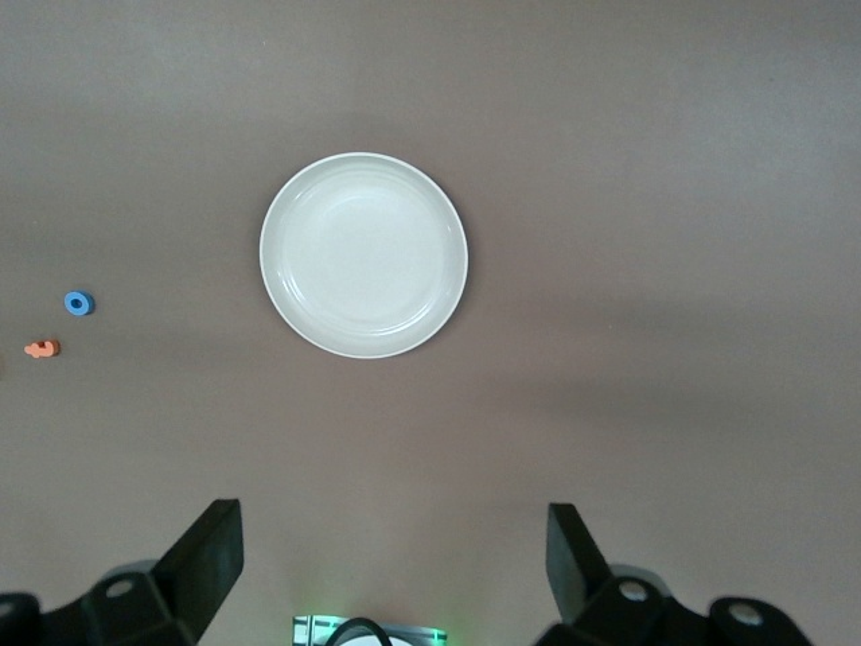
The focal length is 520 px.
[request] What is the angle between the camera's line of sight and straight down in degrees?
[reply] Roughly 17 degrees.
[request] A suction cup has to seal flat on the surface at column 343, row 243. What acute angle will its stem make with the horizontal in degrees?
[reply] Roughly 89 degrees.
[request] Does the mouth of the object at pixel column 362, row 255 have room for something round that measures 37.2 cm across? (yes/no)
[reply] No.
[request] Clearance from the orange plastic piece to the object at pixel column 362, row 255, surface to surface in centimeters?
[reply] Roughly 24.4 cm.
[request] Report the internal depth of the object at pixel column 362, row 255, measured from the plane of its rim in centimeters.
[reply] Roughly 1.8 cm.
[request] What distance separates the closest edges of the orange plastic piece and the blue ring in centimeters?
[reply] Roughly 4.0 cm.
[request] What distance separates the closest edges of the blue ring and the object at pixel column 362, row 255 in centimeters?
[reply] Roughly 19.0 cm.
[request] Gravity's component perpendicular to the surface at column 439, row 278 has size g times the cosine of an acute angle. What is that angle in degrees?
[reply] Roughly 22 degrees.
